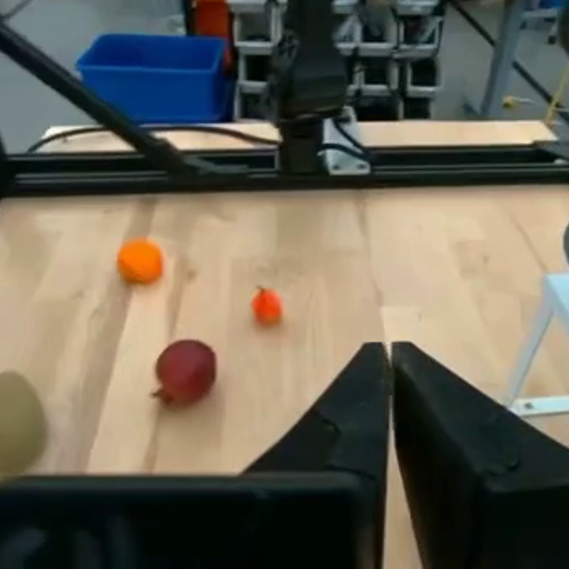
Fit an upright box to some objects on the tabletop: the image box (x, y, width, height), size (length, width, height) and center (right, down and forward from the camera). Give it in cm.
- small red tomato: [154, 340, 63, 65], [4.3, 3.6, 4.2], [-7.4, 7.3, 43.3] cm
- orange fruit: [252, 287, 30, 38], [2.3, 1.8, 2.6], [-1.7, 2.3, 49.9] cm

